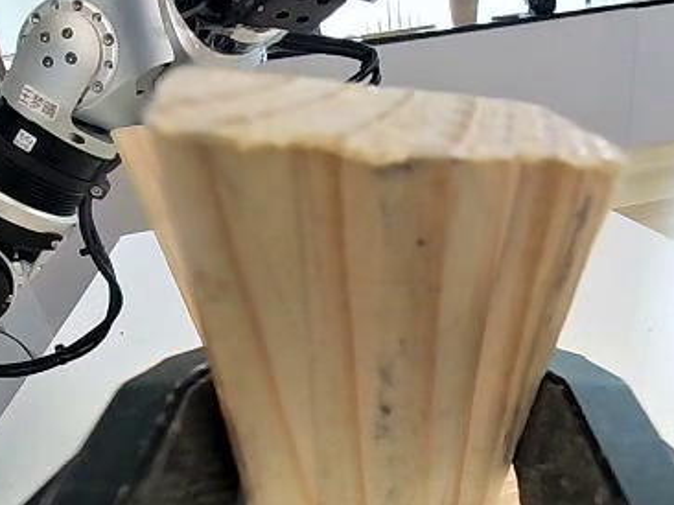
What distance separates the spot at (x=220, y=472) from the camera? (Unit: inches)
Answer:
Roughly 2.9 in from the viewpoint.
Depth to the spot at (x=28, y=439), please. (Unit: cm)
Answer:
Its depth is about 45.7 cm.
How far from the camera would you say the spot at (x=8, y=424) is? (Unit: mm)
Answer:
485 mm, roughly.
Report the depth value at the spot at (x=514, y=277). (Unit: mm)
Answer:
About 61 mm.
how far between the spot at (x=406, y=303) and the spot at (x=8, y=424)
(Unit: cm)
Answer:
Around 53.5 cm, point to point.
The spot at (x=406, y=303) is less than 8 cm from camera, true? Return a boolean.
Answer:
True
